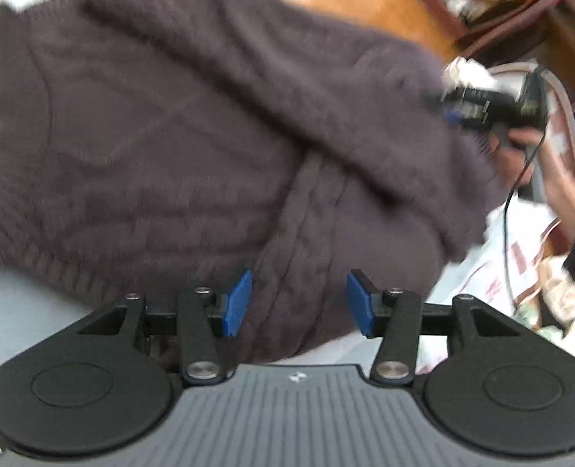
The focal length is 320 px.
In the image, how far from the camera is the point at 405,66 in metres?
0.394

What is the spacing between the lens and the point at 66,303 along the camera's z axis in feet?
0.443

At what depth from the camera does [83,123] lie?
0.505 ft

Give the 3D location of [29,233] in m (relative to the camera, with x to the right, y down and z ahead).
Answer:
(-0.139, 0.003, 0.130)

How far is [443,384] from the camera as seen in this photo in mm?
56

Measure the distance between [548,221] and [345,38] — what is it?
3.065 ft

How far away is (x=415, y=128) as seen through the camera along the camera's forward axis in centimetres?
33.2

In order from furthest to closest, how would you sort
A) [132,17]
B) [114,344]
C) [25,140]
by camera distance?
[132,17]
[25,140]
[114,344]

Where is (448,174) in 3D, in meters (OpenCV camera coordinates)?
(0.196, -0.069, 0.349)

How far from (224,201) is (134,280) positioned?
0.076m

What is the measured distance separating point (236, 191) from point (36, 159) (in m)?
0.131

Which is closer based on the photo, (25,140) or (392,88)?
(25,140)

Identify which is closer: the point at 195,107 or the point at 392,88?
the point at 195,107

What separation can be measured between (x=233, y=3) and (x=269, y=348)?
0.913 ft

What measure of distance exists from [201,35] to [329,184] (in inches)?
6.04

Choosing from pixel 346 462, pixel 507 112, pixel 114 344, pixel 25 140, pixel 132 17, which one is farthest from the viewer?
pixel 507 112

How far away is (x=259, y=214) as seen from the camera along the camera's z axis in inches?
8.40

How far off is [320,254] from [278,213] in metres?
0.044

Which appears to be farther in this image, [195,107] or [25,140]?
[195,107]

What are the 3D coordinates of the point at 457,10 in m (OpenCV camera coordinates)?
(0.678, -0.878, 0.909)

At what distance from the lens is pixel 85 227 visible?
0.149 metres

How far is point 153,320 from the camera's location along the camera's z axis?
3.57 inches

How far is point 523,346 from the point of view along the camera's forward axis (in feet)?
0.198
